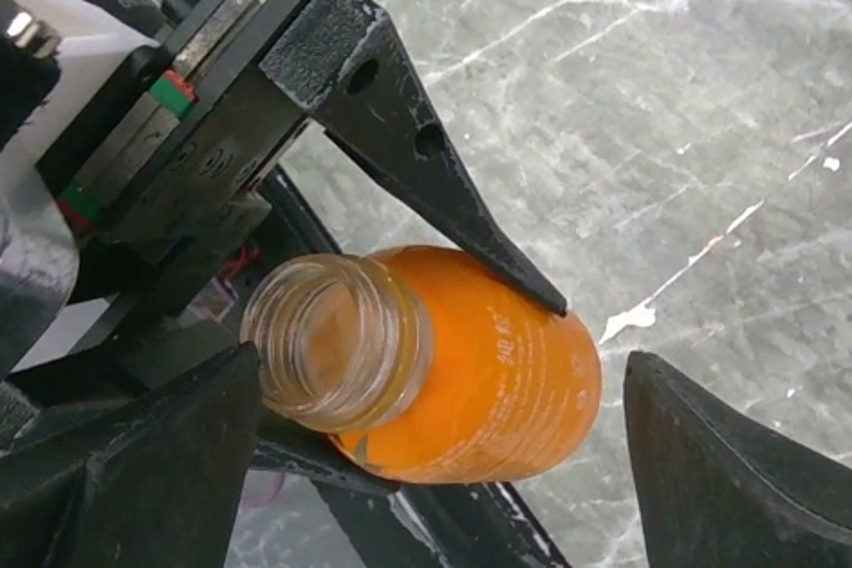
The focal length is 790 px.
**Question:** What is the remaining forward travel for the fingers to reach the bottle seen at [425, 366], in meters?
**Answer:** 0.016 meters

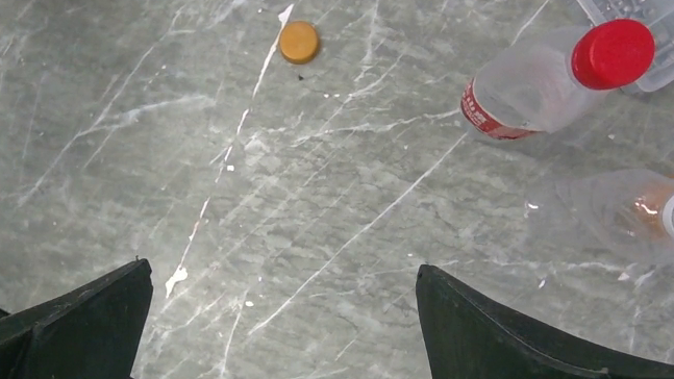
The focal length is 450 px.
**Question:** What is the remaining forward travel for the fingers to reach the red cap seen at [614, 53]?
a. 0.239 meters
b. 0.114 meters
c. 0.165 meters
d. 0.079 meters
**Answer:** b

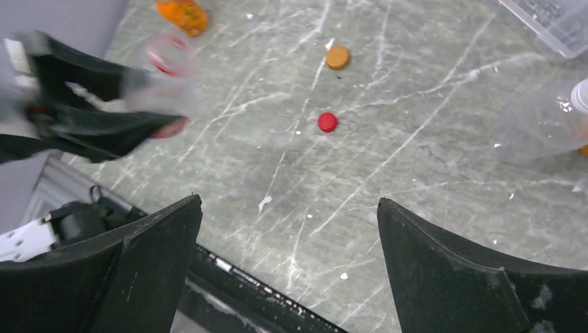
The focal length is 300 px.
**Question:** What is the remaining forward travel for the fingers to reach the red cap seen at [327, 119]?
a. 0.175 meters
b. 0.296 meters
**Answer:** b

